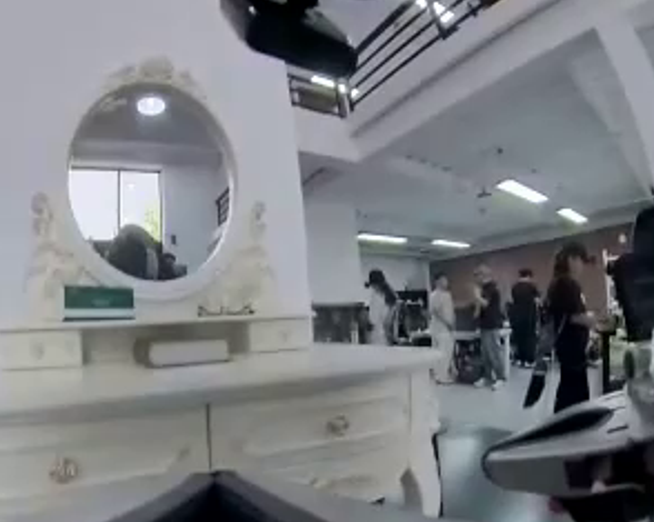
Would the point at (301,103) be more than 600 centimetres from the camera in this shot? Answer: No.
How far away does the point at (74,269) sit from the point where this was shot? Answer: 57.0 centimetres.
Please give distance of the point at (219,287) from the point at (301,103). Answer: 252.5 centimetres.
depth of the point at (310,174) Answer: 309.0 centimetres.
Give the depth of the point at (219,287) relative to the camera. Answer: 77.4 centimetres.
Guess how far the point at (479,389) is from the lens. Answer: 357.7 centimetres.
Which of the point at (256,254) and the point at (152,194) is at the front, depth-wise? Answer: The point at (152,194).
